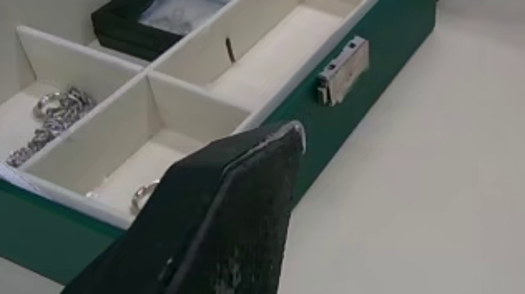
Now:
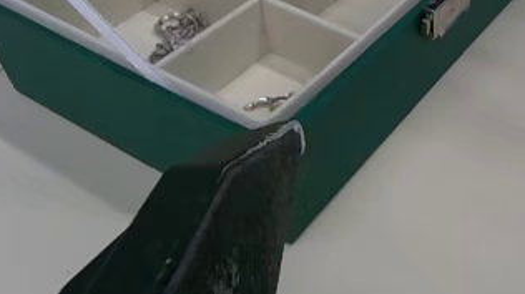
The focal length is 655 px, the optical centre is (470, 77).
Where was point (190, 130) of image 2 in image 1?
[66, 234]
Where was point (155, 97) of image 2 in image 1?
[24, 202]
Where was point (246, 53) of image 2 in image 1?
[136, 133]
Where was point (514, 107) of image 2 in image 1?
[424, 163]
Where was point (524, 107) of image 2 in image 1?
[434, 162]
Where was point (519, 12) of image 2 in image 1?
[425, 60]
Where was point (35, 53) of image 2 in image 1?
out of view
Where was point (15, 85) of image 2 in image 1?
out of view
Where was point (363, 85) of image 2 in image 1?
hidden
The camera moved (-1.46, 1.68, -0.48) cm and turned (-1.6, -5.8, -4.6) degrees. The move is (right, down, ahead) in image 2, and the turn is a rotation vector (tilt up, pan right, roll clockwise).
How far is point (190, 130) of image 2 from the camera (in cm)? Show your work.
In image 1: (66, 234)
Lens distortion: small
Without the rotation = (66, 234) rotated by (1.6, 5.8, 4.6) degrees = (145, 178)
Parallax in y = 178 − 130 = 48 px
Pixels from centre = 178 − 77 = 101 px
Depth = (focal length × move down − pixels from centre × move ahead) / parallax = (655 × 1.68 − 101 × (-0.48)) / 48 = (1100.4 − (-48.48)) / 48 = 1148.88 / 48 = 23.9 cm
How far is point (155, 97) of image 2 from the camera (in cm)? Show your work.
In image 1: (24, 202)
Lens distortion: too large to triangulate
Depth by eye ≈ 23.3 cm
